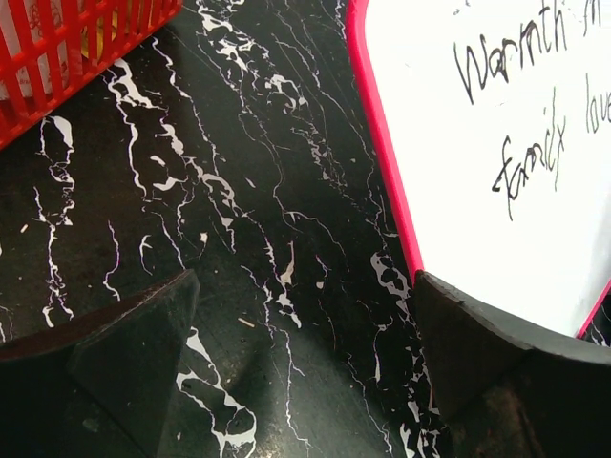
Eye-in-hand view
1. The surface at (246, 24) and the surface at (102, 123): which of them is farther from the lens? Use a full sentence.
Comparing the surface at (246, 24) with the surface at (102, 123), the object at greater depth is the surface at (246, 24).
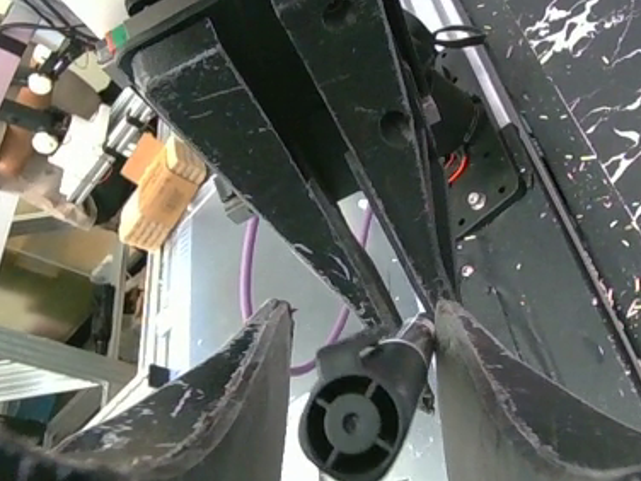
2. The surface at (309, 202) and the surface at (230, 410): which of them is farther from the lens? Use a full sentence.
Comparing the surface at (309, 202) with the surface at (230, 410), the object at greater depth is the surface at (309, 202).
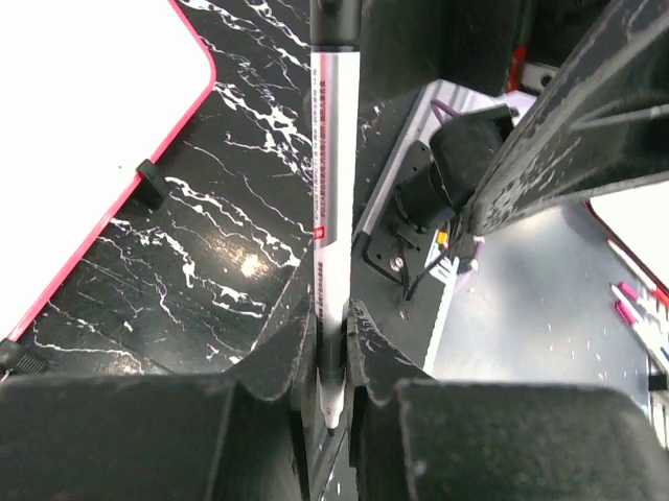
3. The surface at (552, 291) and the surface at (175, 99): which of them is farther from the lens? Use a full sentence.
Comparing the surface at (552, 291) with the surface at (175, 99), the object at greater depth is the surface at (552, 291).
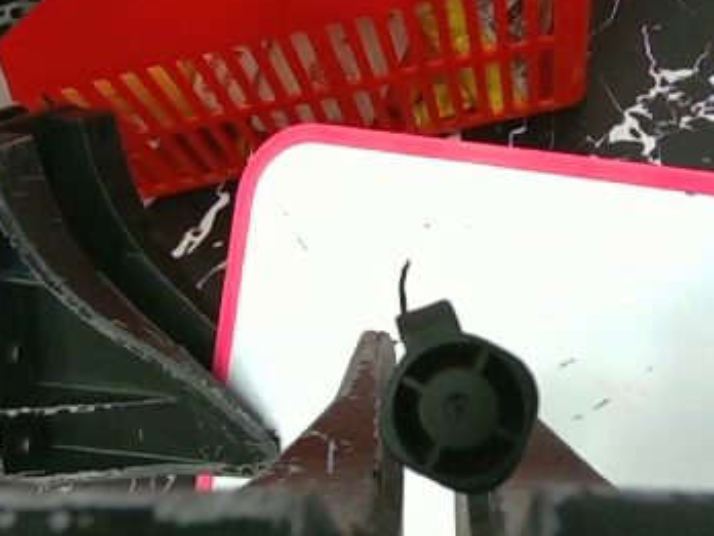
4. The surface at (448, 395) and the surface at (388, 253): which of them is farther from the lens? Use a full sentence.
Comparing the surface at (448, 395) with the surface at (388, 253), the object at greater depth is the surface at (388, 253).
